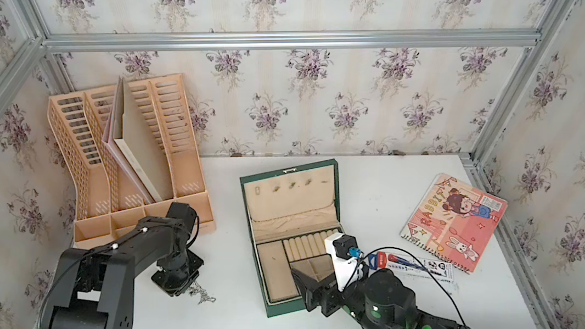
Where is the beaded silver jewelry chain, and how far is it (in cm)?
(196, 288), 95.1 cm
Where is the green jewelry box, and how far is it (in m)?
(291, 209), 0.903 m
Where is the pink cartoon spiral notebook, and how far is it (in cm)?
(454, 221), 107.6 cm
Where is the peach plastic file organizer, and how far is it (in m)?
(117, 201), 1.097 m
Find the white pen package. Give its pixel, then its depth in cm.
(440, 271), 96.9 cm
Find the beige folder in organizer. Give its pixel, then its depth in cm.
(127, 140), 85.9 cm
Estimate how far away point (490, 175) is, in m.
1.236
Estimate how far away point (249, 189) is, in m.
0.925
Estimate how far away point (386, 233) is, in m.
1.047
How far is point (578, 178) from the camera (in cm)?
90.4
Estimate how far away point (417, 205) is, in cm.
110.6
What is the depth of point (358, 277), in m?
0.701
